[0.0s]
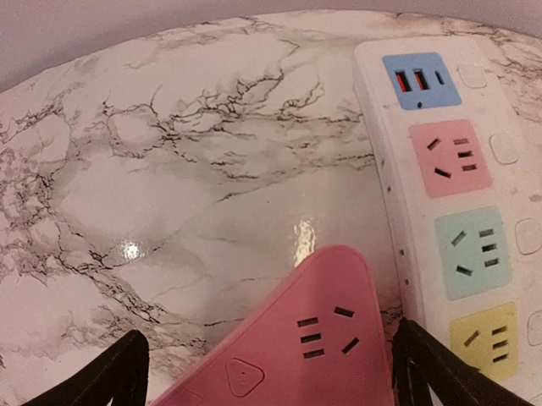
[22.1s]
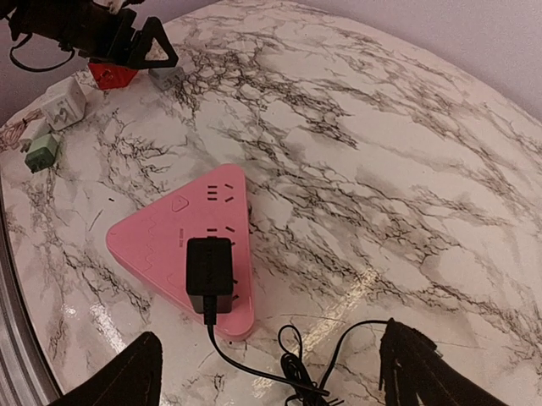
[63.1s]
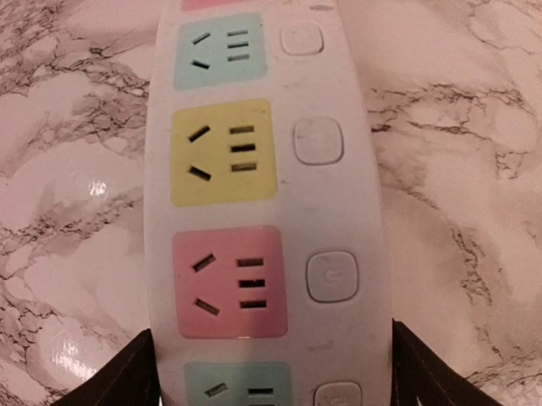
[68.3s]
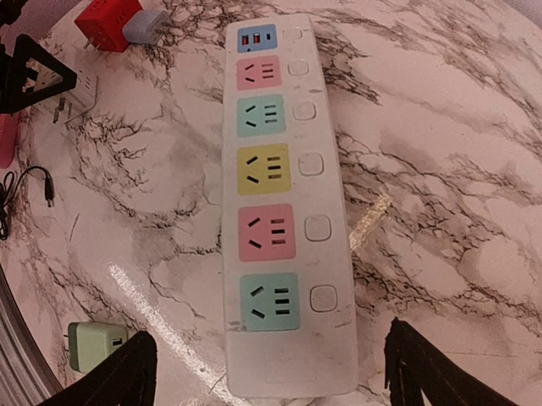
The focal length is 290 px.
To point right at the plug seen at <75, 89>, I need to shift 0.191 meters to the left and 0.085 meters up.
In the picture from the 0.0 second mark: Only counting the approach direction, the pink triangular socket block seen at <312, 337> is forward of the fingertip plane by 0.006 meters.
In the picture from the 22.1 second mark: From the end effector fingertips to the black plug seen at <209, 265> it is 0.074 meters.
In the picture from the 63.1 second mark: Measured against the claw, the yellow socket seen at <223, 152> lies left.
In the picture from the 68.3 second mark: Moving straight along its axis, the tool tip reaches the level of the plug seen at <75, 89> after 0.205 meters.
